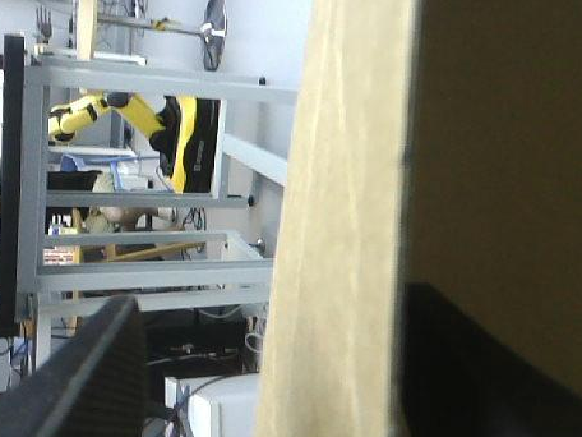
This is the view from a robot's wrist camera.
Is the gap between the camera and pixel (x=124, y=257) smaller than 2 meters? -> no
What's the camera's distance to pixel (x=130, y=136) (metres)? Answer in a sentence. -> The photo places pixel (x=130, y=136) at a depth of 5.39 meters.
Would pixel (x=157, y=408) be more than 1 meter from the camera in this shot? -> yes
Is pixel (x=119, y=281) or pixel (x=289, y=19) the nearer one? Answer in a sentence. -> Out of pixel (x=119, y=281) and pixel (x=289, y=19), closest to the camera is pixel (x=119, y=281).
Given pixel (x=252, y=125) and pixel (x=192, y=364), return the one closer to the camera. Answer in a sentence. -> Weighing pixel (x=252, y=125) against pixel (x=192, y=364) for camera distance, the nearer is pixel (x=192, y=364).
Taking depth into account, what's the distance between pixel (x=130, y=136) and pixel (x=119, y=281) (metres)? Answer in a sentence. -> From pixel (x=130, y=136) to pixel (x=119, y=281) it is 3.74 meters.
